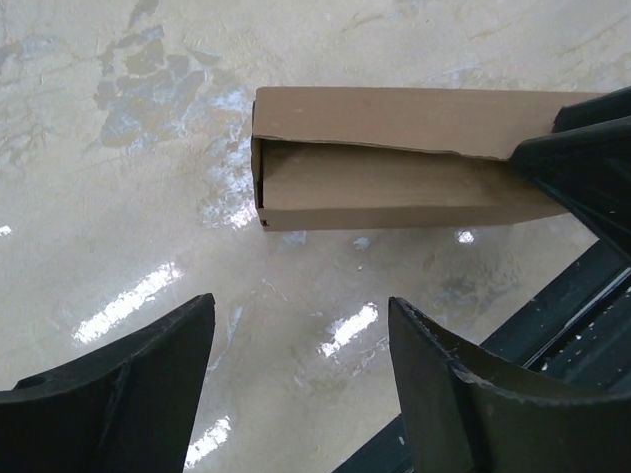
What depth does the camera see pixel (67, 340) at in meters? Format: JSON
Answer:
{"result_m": 0.247}
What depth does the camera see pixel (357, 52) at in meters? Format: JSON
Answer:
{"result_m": 0.279}
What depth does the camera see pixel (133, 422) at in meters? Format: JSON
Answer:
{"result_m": 0.083}
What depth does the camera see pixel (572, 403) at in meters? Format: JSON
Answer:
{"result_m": 0.041}
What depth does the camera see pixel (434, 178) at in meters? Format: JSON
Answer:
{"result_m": 0.175}
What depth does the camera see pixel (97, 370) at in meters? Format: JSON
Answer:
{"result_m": 0.079}
